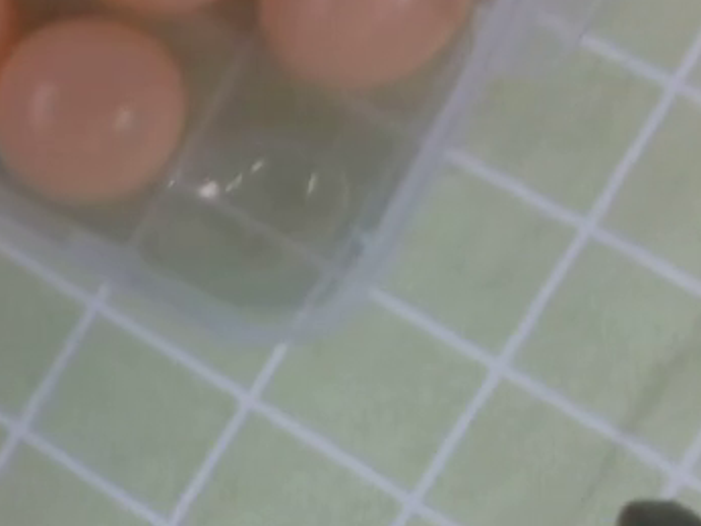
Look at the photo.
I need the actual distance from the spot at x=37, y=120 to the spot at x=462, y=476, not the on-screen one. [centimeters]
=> around 13.2 centimeters
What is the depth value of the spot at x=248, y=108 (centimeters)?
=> around 31.5 centimeters
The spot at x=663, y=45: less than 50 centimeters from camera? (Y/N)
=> Y
